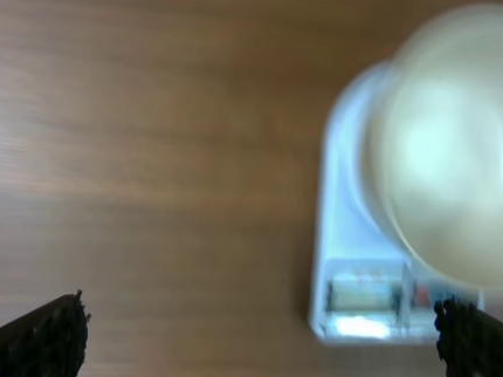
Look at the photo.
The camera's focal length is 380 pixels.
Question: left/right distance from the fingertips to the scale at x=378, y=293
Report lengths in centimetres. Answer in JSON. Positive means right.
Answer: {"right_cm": 8.4}

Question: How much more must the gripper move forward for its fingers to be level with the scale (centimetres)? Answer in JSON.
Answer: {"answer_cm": 15.9}

